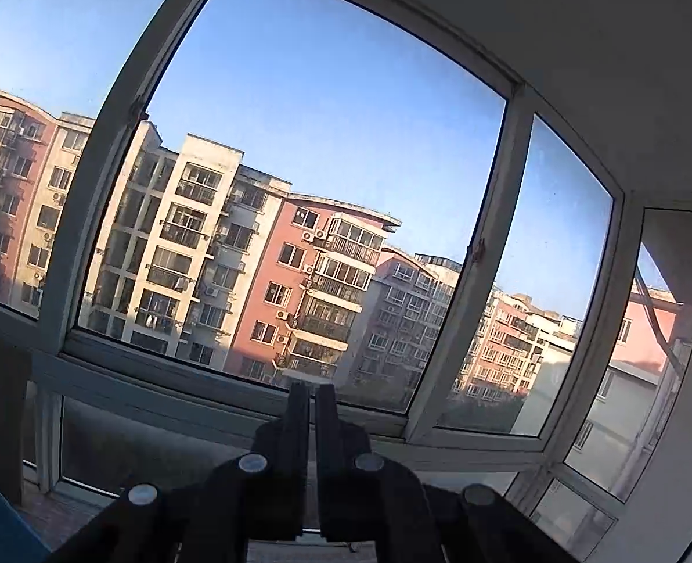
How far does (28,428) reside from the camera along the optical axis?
0.538 metres

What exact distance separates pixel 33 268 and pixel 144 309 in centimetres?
27.3

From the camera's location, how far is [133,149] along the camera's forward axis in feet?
1.979

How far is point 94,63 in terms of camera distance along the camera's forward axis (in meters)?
0.497

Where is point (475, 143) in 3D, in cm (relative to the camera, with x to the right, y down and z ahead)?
(35.0, -36.5, 86.0)

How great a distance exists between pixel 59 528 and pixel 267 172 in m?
1.006

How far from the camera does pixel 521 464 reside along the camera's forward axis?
3.466ft

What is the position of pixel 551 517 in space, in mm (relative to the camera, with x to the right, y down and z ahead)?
(854, 914, 1022)

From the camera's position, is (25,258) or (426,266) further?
(426,266)

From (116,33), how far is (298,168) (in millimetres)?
522

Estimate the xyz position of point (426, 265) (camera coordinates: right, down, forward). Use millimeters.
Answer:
(200, -39, 871)

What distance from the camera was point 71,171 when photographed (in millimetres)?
532

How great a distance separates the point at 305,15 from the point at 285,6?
0.054 meters

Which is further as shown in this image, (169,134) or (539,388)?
(539,388)

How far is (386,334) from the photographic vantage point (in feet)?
2.853

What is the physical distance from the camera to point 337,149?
0.753 meters

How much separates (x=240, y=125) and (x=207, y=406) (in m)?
0.606

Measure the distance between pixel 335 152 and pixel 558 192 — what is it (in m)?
0.732

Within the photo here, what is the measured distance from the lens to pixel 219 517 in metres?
0.057

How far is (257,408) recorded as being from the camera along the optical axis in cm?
76.7
